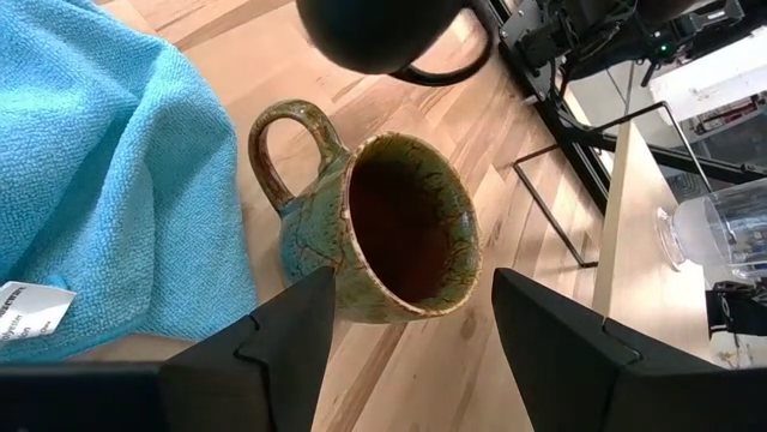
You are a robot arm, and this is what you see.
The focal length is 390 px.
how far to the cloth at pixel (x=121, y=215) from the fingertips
The distance from the fingertips to the cloth is 15.6 cm.

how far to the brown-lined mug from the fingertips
The distance from the fingertips to the brown-lined mug is 16.5 cm.

